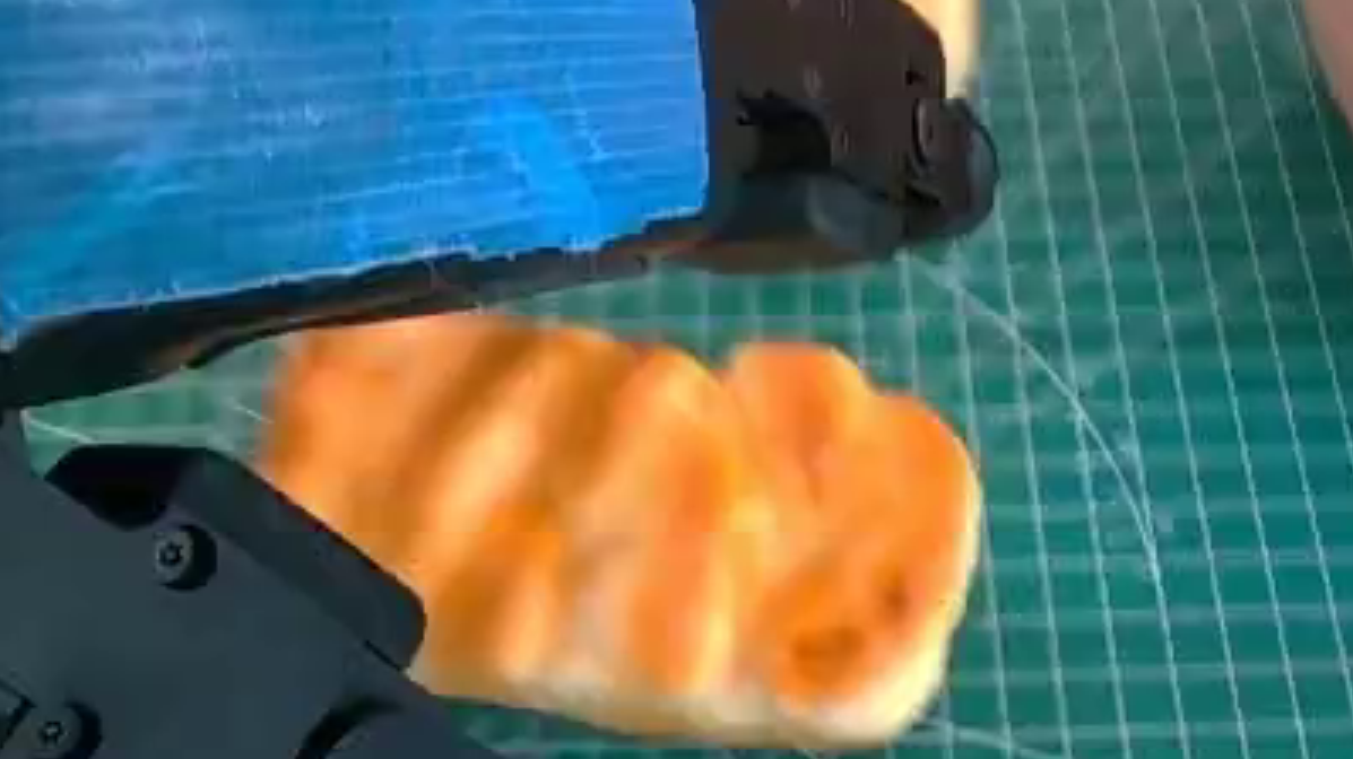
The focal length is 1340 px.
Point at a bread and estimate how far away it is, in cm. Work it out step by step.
Pixel: (659, 530)
Edge pixels: (596, 727), (631, 343)
Apparent span = sqrt((631 - 596)**2 + (727 - 343)**2) = 386 px
Actual span ~ 5.5 cm
Distance from the camera = focal length * actual span / apparent span = 1340 * 5.5 / 386 = 19.1 cm
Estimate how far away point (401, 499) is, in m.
0.186
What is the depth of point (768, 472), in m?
0.193
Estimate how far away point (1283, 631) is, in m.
0.223
